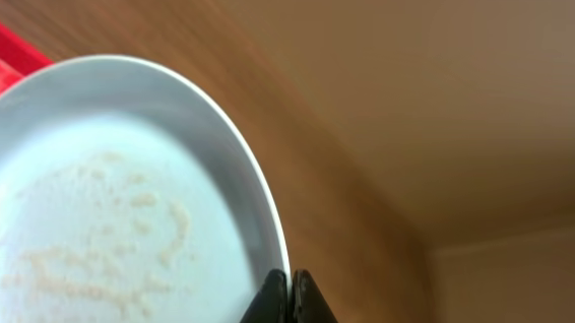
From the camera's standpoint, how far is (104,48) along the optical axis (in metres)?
0.29

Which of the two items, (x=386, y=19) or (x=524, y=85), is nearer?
(x=386, y=19)

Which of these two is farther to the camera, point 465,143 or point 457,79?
point 465,143

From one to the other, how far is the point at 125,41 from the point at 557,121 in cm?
62.6

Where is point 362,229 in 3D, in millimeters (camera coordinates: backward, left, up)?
(-591, -134, -121)

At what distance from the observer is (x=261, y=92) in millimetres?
474

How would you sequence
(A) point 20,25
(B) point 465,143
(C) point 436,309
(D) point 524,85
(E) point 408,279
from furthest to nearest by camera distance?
(C) point 436,309
(E) point 408,279
(B) point 465,143
(D) point 524,85
(A) point 20,25

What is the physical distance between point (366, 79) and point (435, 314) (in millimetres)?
574

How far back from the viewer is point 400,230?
0.75 metres

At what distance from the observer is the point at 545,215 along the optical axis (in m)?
0.72

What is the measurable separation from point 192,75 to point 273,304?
344mm

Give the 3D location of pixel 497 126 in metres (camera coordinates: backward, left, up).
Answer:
(-0.550, -0.353, 0.059)

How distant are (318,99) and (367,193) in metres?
0.22

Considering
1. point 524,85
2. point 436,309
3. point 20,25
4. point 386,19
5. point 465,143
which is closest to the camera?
point 20,25

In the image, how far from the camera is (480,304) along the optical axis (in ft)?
2.46

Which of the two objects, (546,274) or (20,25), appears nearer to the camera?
(20,25)

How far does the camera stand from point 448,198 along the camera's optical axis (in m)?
0.72

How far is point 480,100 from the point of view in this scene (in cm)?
51.6

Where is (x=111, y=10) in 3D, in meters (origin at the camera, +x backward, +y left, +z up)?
(-0.313, 0.168, 0.144)

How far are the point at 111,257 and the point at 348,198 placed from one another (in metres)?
0.51

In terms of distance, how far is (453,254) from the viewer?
0.83 m

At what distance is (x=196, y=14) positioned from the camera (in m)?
0.41

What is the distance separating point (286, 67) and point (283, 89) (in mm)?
36
